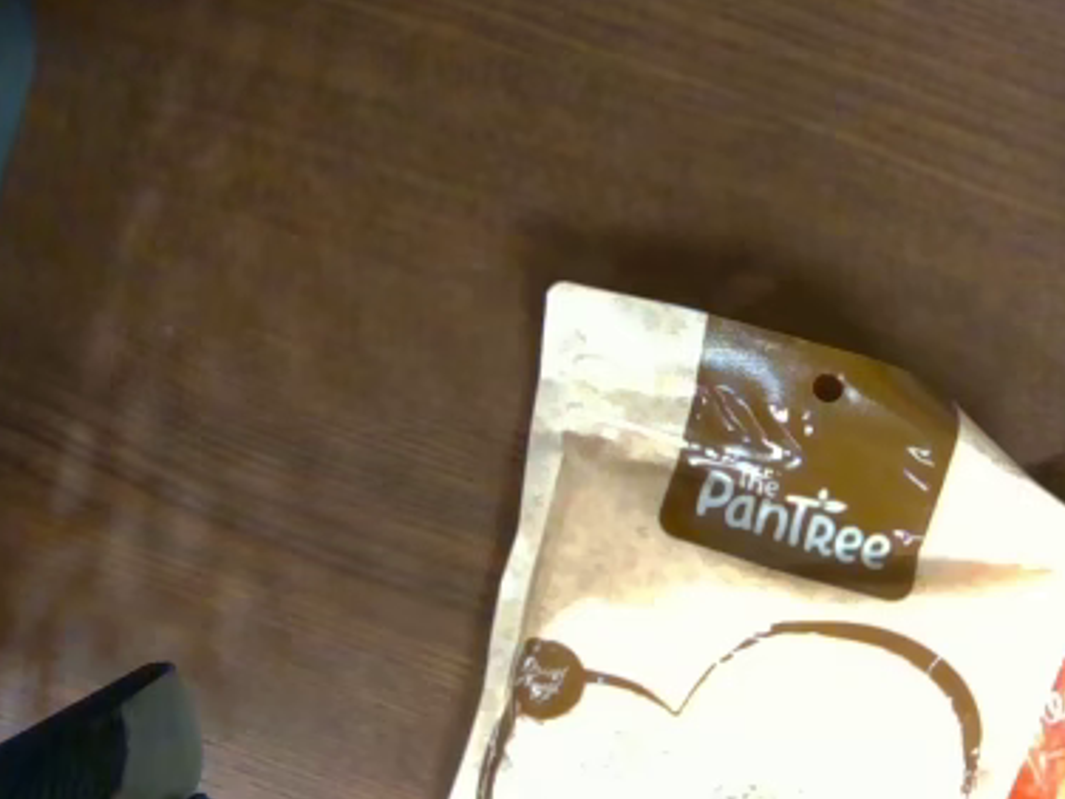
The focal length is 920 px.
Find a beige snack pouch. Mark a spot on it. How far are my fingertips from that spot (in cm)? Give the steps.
Where the fingertips would meet: at (647, 711), depth ≈ 9.5 cm
Beige snack pouch: at (797, 576), depth ≈ 24.5 cm
Ahead = object depth - fingertip depth = 24.5 - 9.5 = 15.0 cm
Right of the fingertips ≈ 3.8 cm
Down from the fingertips ≈ 1.7 cm
Distance = sqrt(ahead^2 + right^2 + down^2) = sqrt(15.0^2 + 3.8^2 + 1.7^2) = 15.6 cm
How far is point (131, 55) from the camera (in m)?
0.280
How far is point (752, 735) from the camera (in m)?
0.252
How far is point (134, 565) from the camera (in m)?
0.275
